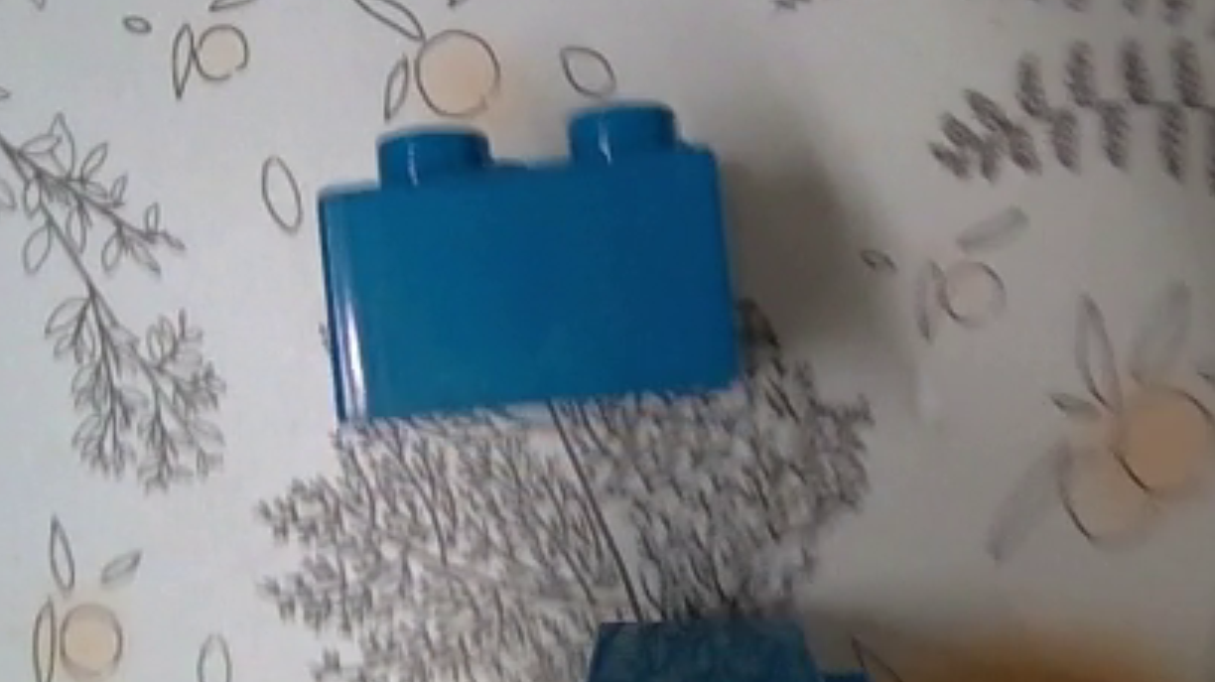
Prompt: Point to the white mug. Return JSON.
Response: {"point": null}

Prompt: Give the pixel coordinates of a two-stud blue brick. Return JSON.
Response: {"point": [537, 266]}

